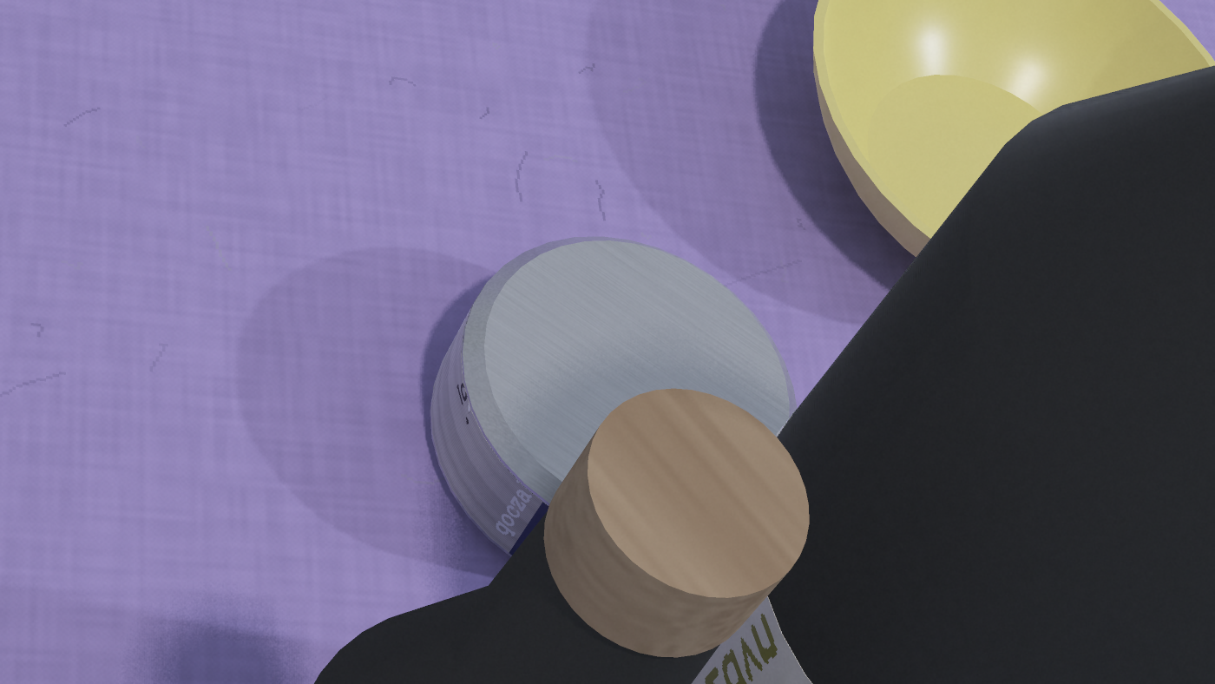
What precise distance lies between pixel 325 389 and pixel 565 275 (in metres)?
0.064

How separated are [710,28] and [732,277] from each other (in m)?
0.088

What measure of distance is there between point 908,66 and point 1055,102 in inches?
1.90

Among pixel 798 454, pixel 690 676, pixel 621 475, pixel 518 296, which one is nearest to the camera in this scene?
pixel 621 475

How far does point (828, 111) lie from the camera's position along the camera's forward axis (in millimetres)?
620

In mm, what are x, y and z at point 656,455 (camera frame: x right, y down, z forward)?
(6, 14, 295)

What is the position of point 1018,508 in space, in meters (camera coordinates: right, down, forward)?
(0.057, 0.023, 0.325)

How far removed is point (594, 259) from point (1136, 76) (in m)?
0.212

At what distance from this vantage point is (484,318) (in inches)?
21.53

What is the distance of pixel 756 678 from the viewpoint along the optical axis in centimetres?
38.9

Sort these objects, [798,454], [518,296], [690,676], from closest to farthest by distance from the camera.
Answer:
[690,676], [798,454], [518,296]

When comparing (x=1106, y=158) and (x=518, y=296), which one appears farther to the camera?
(x=518, y=296)

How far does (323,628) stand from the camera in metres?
0.528

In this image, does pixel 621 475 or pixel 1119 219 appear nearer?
pixel 621 475

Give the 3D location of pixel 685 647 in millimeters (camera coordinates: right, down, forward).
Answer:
(10, 39, 297)

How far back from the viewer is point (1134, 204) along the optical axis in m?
0.313

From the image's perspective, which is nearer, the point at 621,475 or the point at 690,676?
the point at 621,475

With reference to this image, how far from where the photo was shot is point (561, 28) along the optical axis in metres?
0.655

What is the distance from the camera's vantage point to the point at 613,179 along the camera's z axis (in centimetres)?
63.1

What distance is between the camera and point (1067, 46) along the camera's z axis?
698 millimetres

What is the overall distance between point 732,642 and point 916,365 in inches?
2.96

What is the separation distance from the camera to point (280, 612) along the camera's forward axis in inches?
20.71

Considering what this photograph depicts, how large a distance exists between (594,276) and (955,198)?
0.482 feet
